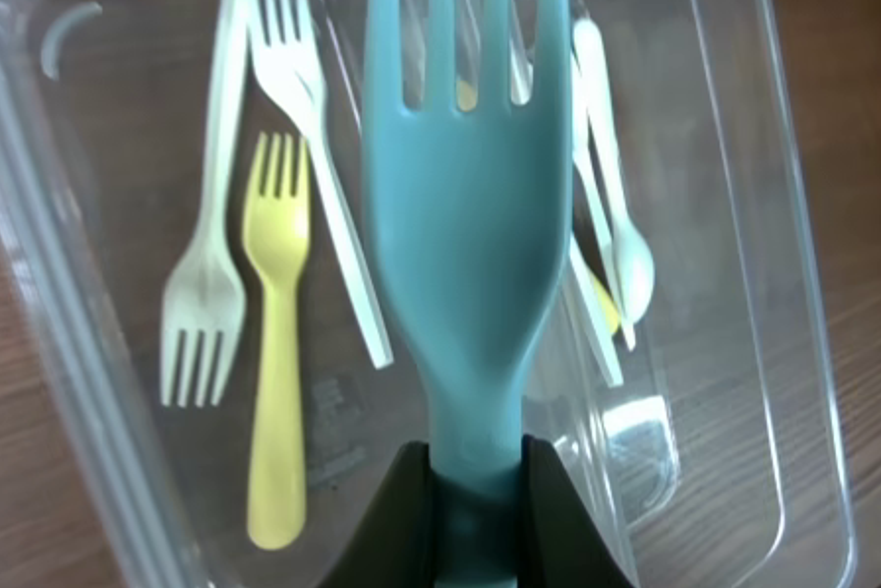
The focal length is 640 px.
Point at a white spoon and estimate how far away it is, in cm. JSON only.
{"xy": [634, 258], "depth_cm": 34.3}
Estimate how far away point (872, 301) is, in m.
0.47
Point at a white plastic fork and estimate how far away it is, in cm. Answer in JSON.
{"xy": [201, 301], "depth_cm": 24.5}
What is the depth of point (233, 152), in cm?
24.9
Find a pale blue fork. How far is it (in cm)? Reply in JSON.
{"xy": [469, 170], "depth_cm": 8.9}
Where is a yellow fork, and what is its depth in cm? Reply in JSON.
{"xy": [276, 203], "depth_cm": 25.4}
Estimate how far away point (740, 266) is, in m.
0.40
